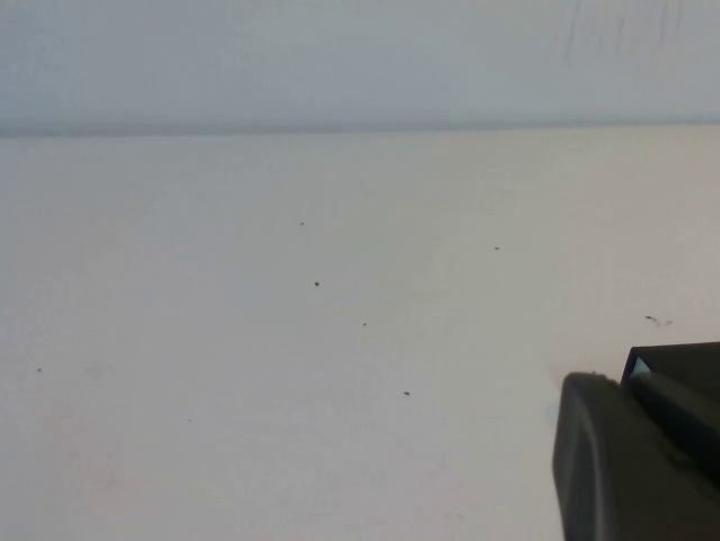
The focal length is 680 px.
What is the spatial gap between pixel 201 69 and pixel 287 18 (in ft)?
0.295

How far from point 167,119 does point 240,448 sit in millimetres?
405

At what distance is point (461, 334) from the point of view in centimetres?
39.8

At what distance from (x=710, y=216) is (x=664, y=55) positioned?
0.185m

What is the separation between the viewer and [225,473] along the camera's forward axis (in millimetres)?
311

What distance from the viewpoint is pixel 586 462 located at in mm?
94

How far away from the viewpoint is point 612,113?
648 millimetres

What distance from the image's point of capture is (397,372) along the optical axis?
0.371 m

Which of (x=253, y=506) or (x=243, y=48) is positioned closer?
(x=253, y=506)

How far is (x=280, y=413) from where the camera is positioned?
0.345m

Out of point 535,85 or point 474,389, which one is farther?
point 535,85

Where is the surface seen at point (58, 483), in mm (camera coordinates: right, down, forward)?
(-136, 97, 308)

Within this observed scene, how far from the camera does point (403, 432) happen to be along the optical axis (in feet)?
1.093

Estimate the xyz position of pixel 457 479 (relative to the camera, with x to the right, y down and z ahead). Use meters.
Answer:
(0.044, 0.094, 0.307)

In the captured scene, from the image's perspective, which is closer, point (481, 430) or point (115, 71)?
point (481, 430)

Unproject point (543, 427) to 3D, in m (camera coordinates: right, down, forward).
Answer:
(0.090, 0.077, 0.335)

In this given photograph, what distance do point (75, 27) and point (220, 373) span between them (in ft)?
1.260

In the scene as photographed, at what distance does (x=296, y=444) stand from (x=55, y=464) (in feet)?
0.367

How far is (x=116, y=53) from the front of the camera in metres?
0.605

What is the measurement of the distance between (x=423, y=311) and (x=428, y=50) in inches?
11.58

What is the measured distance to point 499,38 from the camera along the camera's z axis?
0.609 m
